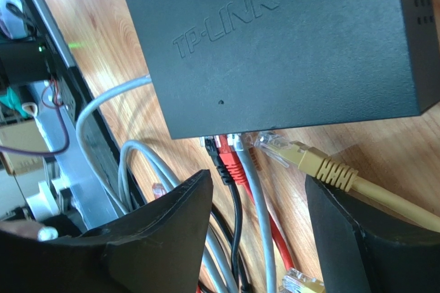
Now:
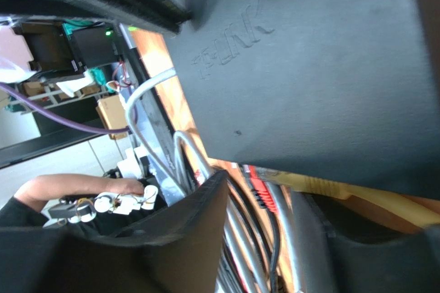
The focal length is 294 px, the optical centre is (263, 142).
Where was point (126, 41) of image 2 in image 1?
[62, 59]
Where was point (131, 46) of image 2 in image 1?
[68, 65]
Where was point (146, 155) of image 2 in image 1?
[69, 186]
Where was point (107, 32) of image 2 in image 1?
[39, 48]
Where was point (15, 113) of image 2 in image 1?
out of view
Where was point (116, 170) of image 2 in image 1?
[24, 206]
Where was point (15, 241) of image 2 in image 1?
on the gripper
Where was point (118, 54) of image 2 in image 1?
[50, 72]
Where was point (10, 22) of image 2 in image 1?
out of view
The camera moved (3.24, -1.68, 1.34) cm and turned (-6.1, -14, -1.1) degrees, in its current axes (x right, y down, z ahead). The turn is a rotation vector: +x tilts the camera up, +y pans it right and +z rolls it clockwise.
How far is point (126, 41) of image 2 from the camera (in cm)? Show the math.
Match in image 1: (62, 59)
Lens distortion: small
With the camera's turn undone = (62, 59) rotated by (6.1, 14, 1.1) degrees = (151, 34)
Disparity in x = 151 - 126 = 25 px
Pixels from centre = 151 - 263 = -112 px
Depth = (focal length * move right - pixels from centre * move ahead) / disparity = (294 * 3.24 - (-112) * 1.34) / 25 = (952.56 - (-150.08)) / 25 = 1102.64 / 25 = 44.1 cm
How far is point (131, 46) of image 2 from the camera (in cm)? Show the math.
Match in image 1: (68, 65)
Lens distortion: small
With the camera's turn undone = (68, 65) rotated by (6.1, 14, 1.1) degrees = (156, 39)
Disparity in x = 156 - 131 = 25 px
Pixels from centre = 156 - 263 = -107 px
Depth = (focal length * move right - pixels from centre * move ahead) / disparity = (294 * 3.24 - (-107) * 1.34) / 25 = (952.56 - (-143.38)) / 25 = 1095.94 / 25 = 43.8 cm
